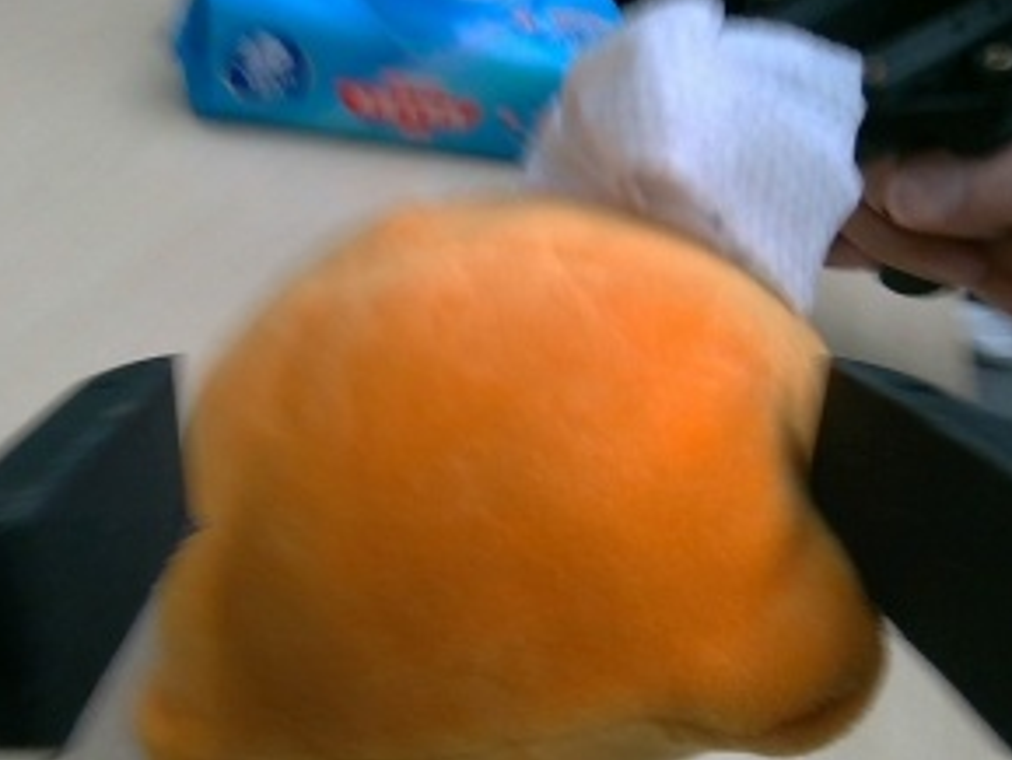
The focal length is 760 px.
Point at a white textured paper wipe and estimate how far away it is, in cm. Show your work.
Location: (702, 120)
Opposite edges: (580, 64), (859, 195)
Size in the image = sqrt((859 - 580)^2 + (195 - 64)^2) = 308 px
Physical size ≈ 5.6 cm
Depth = focal length * physical size / size in the image = 760 * 5.6 / 308 = 13.8 cm
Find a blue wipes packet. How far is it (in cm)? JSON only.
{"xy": [393, 36], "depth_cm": 31.3}
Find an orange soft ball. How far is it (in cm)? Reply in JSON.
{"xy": [513, 565], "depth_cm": 8.7}
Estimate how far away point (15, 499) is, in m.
0.061
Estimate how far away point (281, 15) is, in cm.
30.5
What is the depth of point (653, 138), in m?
0.130
